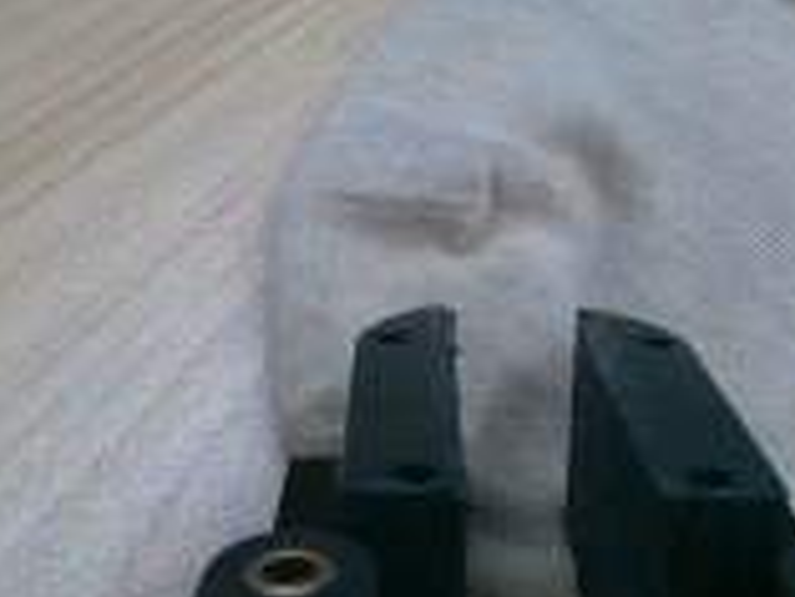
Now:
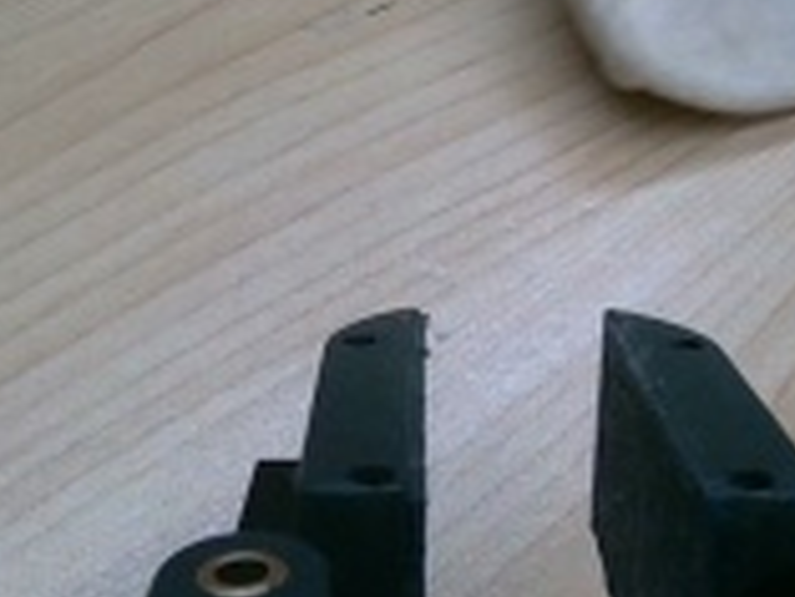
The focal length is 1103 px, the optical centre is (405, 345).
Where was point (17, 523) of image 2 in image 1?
out of view
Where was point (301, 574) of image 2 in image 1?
on the gripper
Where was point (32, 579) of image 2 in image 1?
out of view
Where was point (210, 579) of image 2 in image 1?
on the gripper
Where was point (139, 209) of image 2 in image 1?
out of view
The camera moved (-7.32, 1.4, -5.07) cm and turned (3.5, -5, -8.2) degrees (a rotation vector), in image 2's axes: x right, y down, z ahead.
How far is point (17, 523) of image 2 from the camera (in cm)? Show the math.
Match in image 1: out of view, so can't triangulate
Estimated depth: about 14.5 cm
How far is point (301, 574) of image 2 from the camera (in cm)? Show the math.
Match in image 1: it moves with the camera, so can't triangulate
Estimated depth: about 7.1 cm
